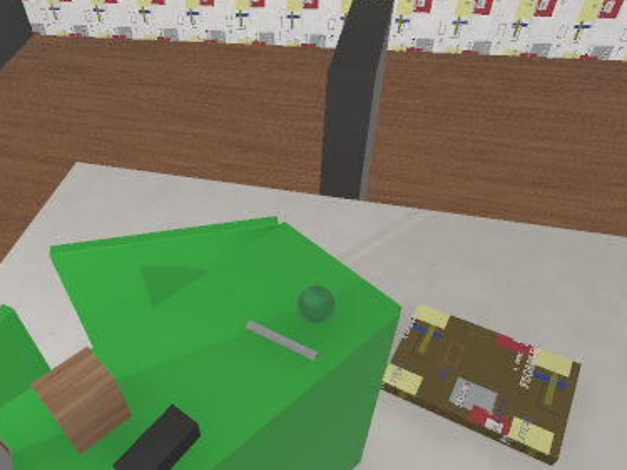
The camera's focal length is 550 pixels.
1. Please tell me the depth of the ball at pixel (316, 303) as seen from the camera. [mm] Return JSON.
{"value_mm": 459}
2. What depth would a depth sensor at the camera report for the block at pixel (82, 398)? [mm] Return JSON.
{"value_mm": 354}
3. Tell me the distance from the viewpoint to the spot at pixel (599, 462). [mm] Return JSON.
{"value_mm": 749}
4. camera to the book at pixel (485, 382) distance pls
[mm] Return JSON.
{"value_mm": 802}
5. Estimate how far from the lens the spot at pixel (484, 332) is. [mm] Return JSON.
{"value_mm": 864}
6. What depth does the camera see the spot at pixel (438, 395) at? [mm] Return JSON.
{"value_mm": 782}
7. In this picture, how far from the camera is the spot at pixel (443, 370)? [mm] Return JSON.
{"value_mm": 812}
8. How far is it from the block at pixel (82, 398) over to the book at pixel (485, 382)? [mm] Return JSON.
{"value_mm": 609}
